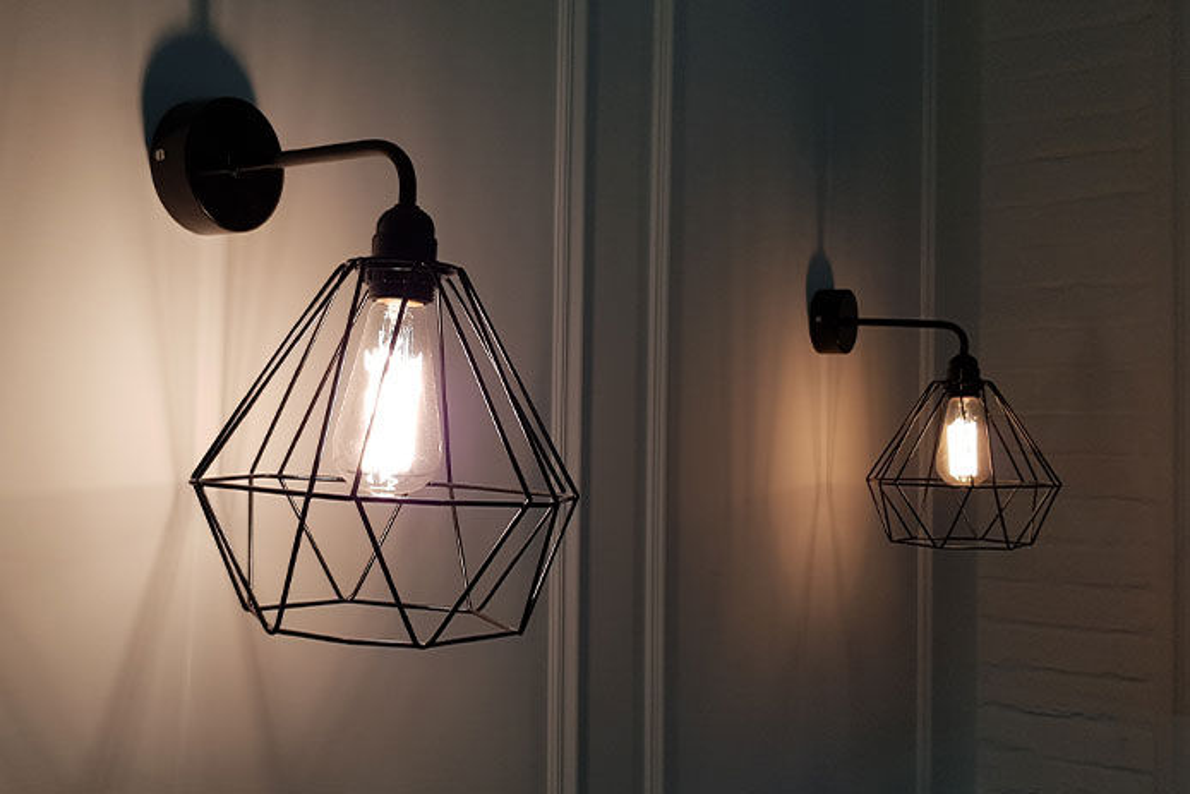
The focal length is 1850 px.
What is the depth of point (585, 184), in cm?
162.0
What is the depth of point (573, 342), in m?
1.601
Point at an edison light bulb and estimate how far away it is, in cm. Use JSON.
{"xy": [391, 402], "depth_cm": 106.7}
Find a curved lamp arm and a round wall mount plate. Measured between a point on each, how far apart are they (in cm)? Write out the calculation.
Curved lamp arm: at (336, 156), depth: about 113.9 cm
Round wall mount plate: at (213, 165), depth: about 118.4 cm
Offset in the image plane: about 8.5 cm
Depth offset = 118.4 - 113.9 = 4.5 cm
Straight-line distance = sqrt(offset in the image plane^2 + depth offset^2) = sqrt(8.5^2 + 4.5^2) = 9.6 cm
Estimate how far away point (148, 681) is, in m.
1.180
